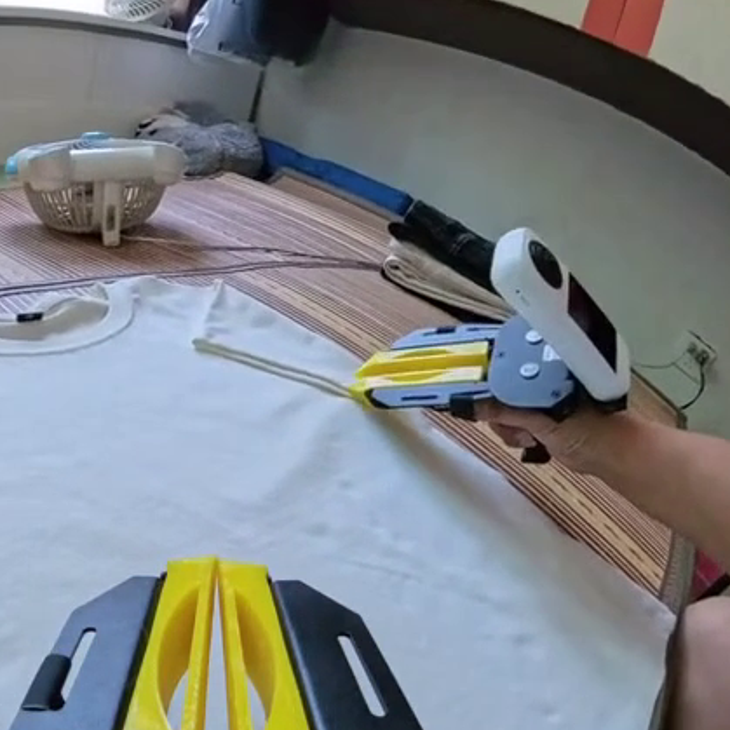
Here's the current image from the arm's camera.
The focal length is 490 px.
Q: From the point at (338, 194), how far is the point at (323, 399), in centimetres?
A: 162.3 cm
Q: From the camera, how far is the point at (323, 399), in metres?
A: 0.588 m
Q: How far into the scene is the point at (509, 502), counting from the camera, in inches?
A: 22.4 in
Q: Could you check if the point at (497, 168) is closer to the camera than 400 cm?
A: Yep
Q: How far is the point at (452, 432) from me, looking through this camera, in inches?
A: 26.0 in
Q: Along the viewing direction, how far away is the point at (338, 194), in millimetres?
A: 2038 mm
